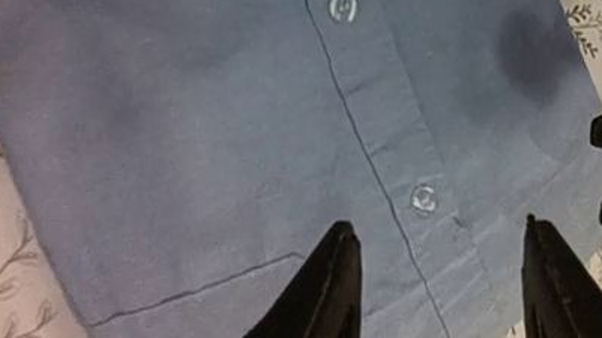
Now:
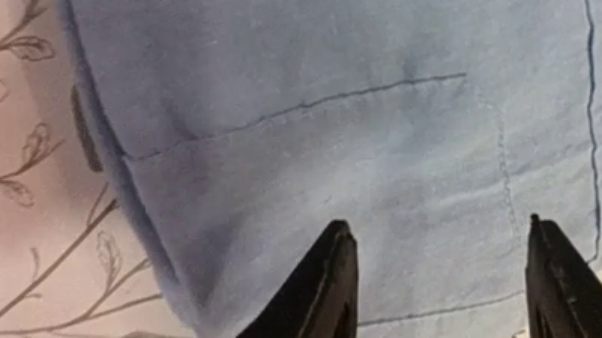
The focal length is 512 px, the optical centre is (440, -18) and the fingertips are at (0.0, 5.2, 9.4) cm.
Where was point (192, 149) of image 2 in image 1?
[125, 321]
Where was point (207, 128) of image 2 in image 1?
[132, 308]
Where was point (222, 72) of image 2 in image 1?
[135, 274]
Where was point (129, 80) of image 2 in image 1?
[86, 278]
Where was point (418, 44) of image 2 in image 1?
[255, 240]
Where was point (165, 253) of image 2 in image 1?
out of view
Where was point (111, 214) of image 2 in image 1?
out of view
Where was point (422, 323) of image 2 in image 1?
out of view
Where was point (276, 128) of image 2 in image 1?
[176, 307]
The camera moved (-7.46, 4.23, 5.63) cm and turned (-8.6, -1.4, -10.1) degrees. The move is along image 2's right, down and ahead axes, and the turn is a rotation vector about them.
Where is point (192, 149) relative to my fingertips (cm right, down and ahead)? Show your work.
In image 1: (125, 321)
Lens distortion: too large to triangulate
Estimated depth ≈ 9.7 cm
Right of the camera ≈ -5.3 cm
Down from the camera ≈ 3.6 cm
Offset = (right, down, depth) - fingertips = (-5.3, 3.6, 9.7) - (0.0, 5.2, 9.4) = (-5.3, -1.6, 0.3) cm
Would closing now pinch that exact spot? no
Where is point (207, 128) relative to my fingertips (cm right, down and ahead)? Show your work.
In image 1: (132, 308)
Lens distortion: too large to triangulate
Estimated depth ≈ 9.9 cm
Right of the camera ≈ -5.0 cm
Down from the camera ≈ 3.1 cm
Offset = (right, down, depth) - fingertips = (-5.0, 3.1, 9.9) - (0.0, 5.2, 9.4) = (-5.0, -2.1, 0.5) cm
Would closing now pinch that exact spot? no
